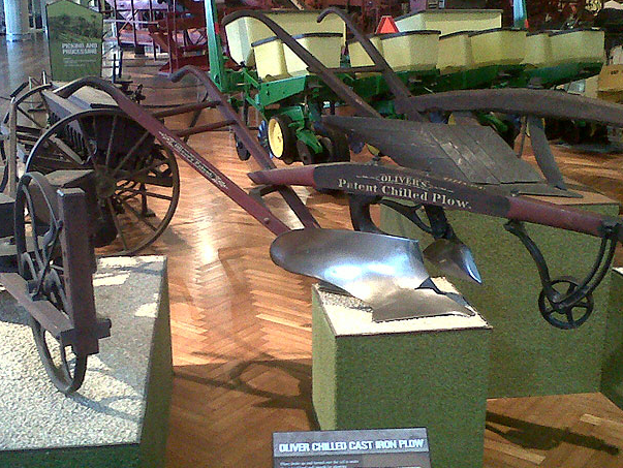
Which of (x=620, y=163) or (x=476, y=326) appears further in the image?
(x=620, y=163)

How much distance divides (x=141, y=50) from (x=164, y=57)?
1.32 m

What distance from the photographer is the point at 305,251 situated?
2.53 metres

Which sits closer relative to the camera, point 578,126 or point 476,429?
point 476,429

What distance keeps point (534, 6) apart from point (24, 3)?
527 inches

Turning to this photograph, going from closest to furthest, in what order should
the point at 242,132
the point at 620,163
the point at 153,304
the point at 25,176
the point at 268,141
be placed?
1. the point at 25,176
2. the point at 153,304
3. the point at 242,132
4. the point at 268,141
5. the point at 620,163

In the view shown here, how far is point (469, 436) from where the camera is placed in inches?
93.9

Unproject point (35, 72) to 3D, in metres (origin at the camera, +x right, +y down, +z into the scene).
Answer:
(-4.01, -2.34, 12.06)

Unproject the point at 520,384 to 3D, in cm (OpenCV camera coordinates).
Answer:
(73, 53, 288)

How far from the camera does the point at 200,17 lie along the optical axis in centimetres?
1246

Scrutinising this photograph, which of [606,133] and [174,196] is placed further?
[606,133]

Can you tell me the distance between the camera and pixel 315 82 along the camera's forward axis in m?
5.05

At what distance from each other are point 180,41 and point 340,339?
10875 mm

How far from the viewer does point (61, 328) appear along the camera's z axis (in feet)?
6.27

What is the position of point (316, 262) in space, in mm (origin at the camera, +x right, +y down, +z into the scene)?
(16, 87, 2479)

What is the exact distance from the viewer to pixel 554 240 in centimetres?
272

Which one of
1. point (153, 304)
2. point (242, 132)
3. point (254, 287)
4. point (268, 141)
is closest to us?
point (153, 304)

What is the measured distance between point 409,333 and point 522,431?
2.30ft

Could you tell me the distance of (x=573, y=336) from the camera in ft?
9.43

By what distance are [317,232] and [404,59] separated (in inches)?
120

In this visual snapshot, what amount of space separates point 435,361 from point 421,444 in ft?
2.22

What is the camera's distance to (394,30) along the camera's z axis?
637 cm

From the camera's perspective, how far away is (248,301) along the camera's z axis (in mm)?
3780
